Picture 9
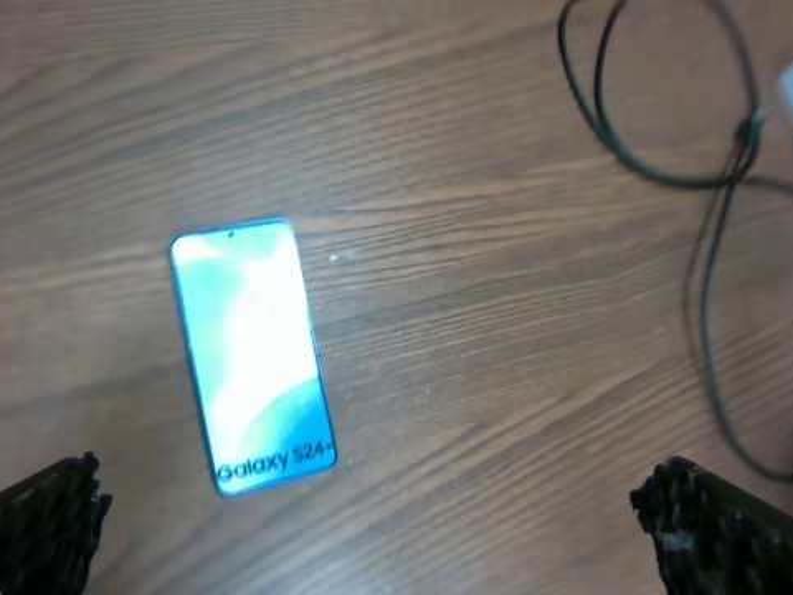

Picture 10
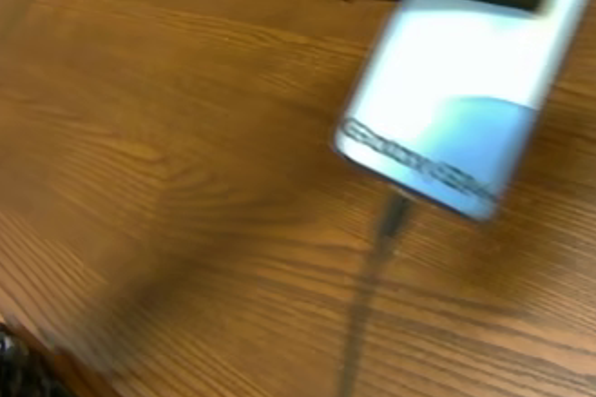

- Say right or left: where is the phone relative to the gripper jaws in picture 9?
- Left.
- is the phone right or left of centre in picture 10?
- Right.
